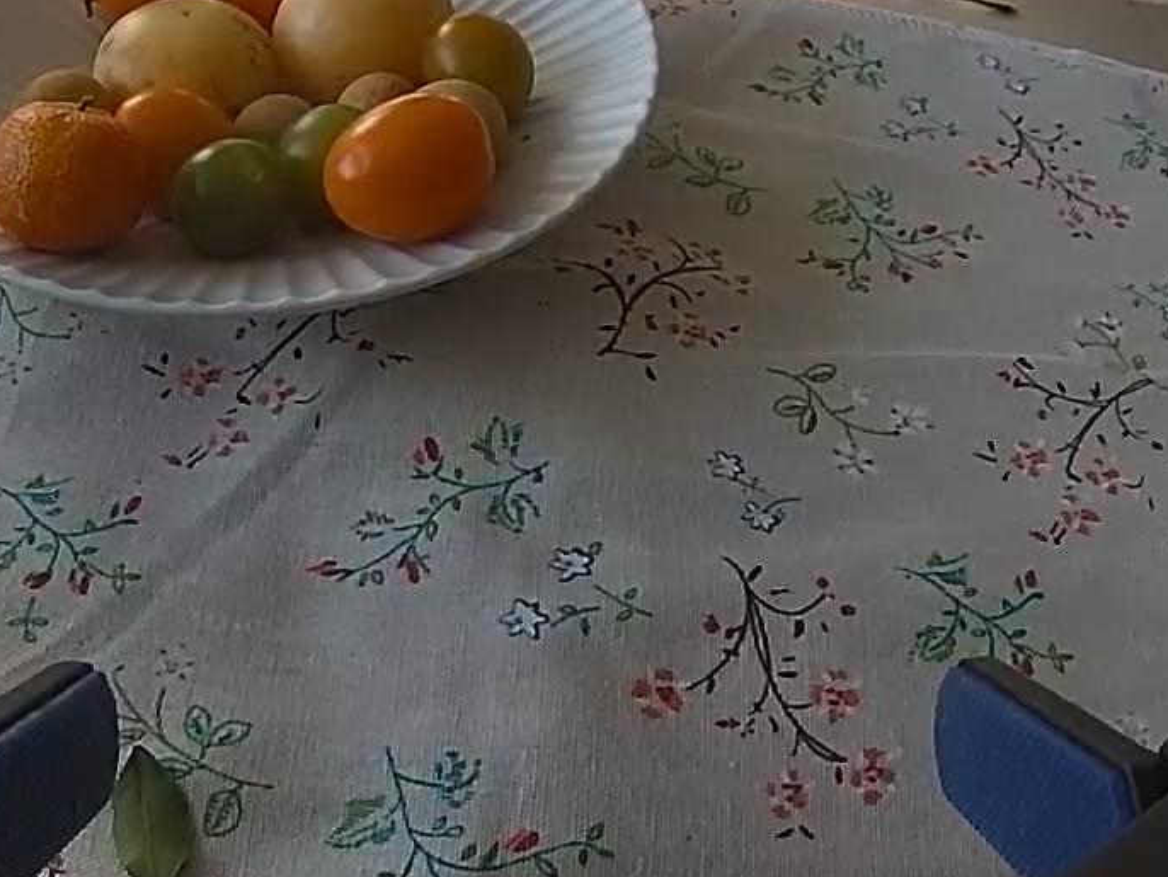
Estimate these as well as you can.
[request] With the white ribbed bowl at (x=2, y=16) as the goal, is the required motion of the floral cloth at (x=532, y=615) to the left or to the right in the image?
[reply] left
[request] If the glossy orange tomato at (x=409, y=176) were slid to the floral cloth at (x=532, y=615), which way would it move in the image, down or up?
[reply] down
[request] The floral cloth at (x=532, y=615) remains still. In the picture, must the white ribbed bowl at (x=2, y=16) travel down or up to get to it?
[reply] down
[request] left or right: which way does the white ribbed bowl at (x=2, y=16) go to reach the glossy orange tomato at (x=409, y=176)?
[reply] right
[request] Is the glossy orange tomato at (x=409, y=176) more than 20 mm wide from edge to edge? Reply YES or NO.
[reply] YES
